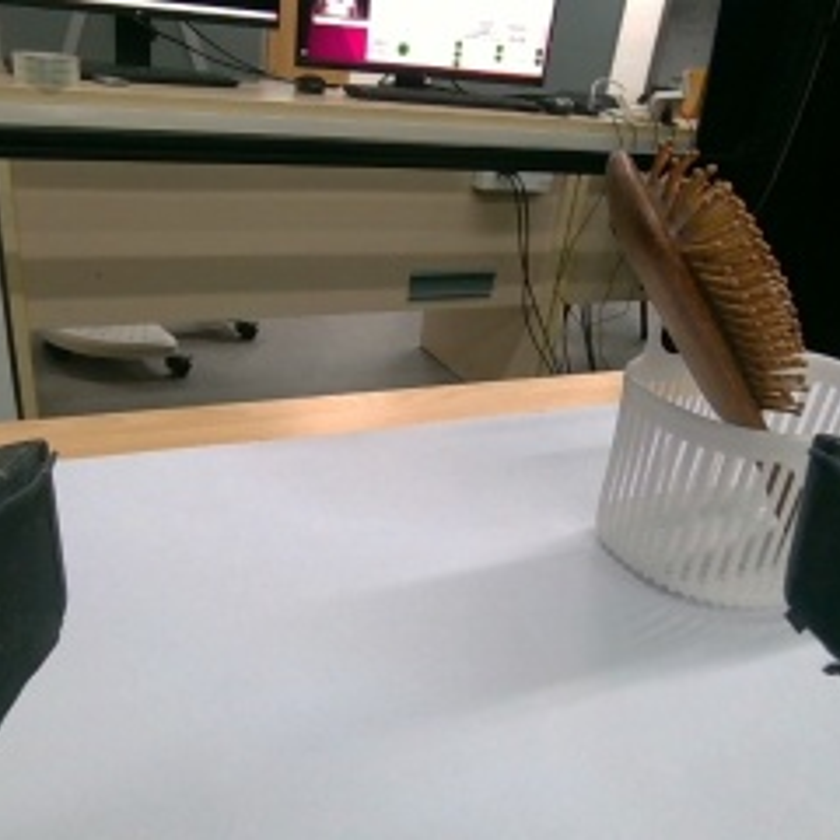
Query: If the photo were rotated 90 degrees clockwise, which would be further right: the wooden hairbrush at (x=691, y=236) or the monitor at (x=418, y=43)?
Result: The monitor
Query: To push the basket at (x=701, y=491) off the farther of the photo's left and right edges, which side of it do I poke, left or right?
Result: Right
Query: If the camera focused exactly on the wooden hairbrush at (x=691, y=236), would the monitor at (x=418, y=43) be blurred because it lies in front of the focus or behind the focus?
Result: Behind the focus
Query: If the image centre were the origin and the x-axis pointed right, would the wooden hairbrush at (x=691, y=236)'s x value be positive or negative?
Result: Positive
